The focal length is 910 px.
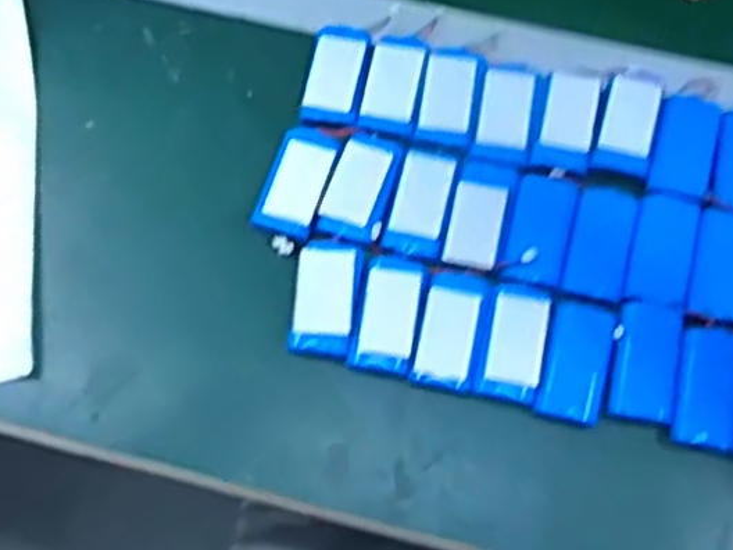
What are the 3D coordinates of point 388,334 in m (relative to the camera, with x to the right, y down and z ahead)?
(0.013, 0.034, 0.524)

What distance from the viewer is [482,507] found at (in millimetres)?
516

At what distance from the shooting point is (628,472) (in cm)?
50.8

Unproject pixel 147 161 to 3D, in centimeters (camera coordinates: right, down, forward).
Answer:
(-13.9, -7.2, 59.1)

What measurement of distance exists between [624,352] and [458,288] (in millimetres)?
102

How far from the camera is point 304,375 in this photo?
21.25 inches

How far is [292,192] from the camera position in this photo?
0.555 meters

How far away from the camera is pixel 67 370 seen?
55.5cm

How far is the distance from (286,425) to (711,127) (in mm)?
317

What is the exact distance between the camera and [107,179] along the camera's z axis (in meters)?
0.591

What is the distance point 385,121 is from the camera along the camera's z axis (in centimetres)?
56.8

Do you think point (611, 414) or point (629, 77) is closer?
point (611, 414)

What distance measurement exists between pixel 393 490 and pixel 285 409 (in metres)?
0.080

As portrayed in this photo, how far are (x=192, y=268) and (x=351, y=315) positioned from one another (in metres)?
0.111

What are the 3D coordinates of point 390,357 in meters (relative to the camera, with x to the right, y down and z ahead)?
(0.014, 0.047, 0.520)

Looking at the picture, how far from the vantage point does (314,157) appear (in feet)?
1.839

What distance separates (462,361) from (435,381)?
0.019m

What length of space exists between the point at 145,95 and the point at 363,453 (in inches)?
10.75

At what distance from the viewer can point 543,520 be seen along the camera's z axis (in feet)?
1.689

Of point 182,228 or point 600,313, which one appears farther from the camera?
point 182,228
